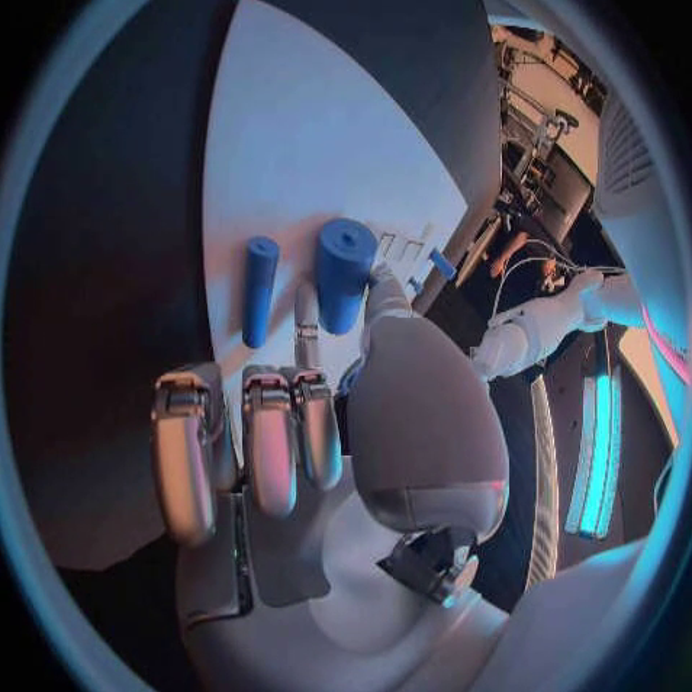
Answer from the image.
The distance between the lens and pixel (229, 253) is 7.5 centimetres.
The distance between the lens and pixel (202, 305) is 8.3 centimetres.
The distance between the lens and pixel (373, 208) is 12.3 centimetres.
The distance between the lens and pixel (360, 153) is 8.6 centimetres.
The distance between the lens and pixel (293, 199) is 8.1 centimetres.
